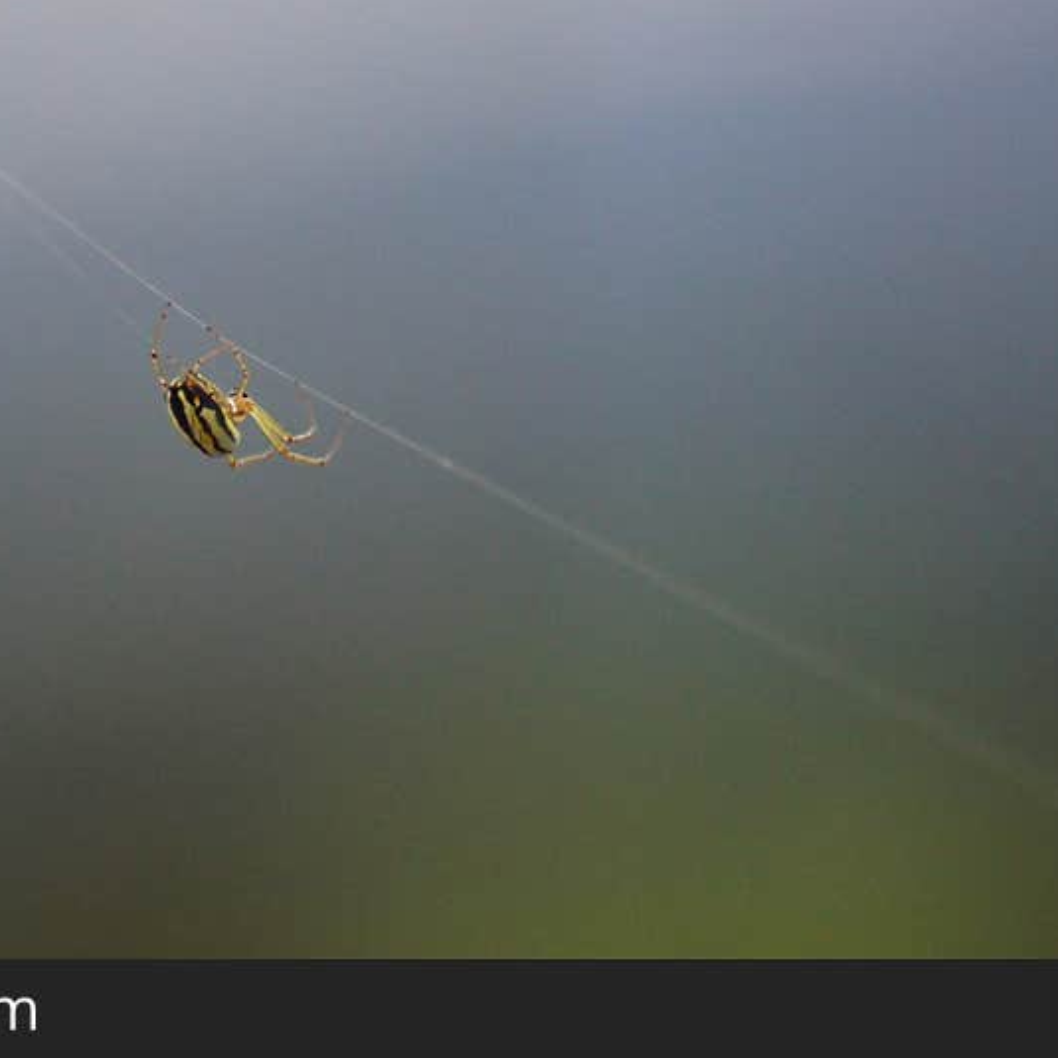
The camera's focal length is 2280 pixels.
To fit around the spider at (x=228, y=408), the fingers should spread 0.3in.
